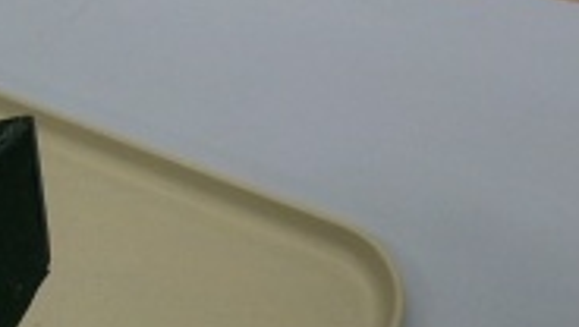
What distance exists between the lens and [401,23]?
0.37 m

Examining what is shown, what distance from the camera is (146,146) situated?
0.968ft

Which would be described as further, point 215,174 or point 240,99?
point 240,99

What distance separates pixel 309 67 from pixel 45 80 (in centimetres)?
13.5

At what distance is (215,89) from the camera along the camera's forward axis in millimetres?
339

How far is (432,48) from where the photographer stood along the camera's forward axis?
0.36 meters

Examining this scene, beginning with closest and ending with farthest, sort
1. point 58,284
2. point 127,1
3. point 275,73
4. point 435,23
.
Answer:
point 58,284
point 275,73
point 435,23
point 127,1

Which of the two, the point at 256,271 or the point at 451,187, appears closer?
the point at 256,271

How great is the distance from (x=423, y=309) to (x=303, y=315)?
0.04 meters

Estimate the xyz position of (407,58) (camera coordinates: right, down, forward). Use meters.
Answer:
(0.062, -0.055, 0.353)

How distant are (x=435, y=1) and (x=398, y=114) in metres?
0.10

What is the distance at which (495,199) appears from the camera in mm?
285

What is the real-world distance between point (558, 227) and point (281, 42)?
0.17m

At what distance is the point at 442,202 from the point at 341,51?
0.362 feet

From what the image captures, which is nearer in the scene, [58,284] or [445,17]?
[58,284]

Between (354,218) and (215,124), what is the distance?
0.08 metres

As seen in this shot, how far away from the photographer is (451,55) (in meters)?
0.35

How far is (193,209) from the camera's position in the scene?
0.28 meters

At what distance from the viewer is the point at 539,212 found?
27.9 centimetres

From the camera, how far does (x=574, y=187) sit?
28.9 centimetres

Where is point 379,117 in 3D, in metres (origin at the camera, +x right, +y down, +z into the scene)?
(0.042, -0.022, 0.321)

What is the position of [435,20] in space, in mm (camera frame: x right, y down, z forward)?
(82, -81, 377)

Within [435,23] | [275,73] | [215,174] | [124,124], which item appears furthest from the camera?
[435,23]
